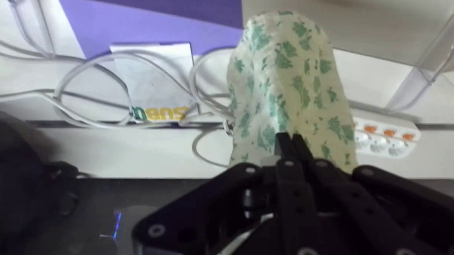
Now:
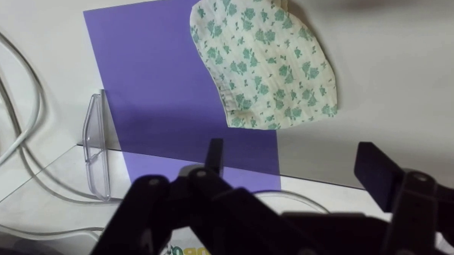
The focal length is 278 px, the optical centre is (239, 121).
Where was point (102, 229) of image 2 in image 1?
[53, 91]
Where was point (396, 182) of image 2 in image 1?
on the gripper
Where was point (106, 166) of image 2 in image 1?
[40, 14]
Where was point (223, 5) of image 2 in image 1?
out of view
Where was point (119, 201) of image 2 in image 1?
[69, 58]
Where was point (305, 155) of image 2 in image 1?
[272, 5]
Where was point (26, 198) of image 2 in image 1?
out of view
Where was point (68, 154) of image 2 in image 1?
out of view
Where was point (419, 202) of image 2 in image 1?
on the gripper
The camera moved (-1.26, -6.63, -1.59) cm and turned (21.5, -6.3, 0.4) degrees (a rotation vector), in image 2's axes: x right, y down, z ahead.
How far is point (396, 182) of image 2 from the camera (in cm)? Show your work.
Match in image 1: it moves with the camera, so can't triangulate
Depth by eye ≈ 12.6 cm
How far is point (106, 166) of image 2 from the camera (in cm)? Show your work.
Match in image 1: (40, 14)
Lens distortion: small
With the camera's turn undone = (40, 14) rotated by (-21.5, 6.3, -0.4) degrees = (93, 128)
Disparity in y = 128 − 166 = -38 px
Pixels from centre = 128 − 121 = 7 px
Depth = (focal length × move down − pixels from centre × move ahead) / disparity = (278 × (-6.63) − 7 × (-1.59)) / (-38) = (-1843.14 − (-11.13)) / (-38) = -1832.01 / (-38) = 48.2 cm
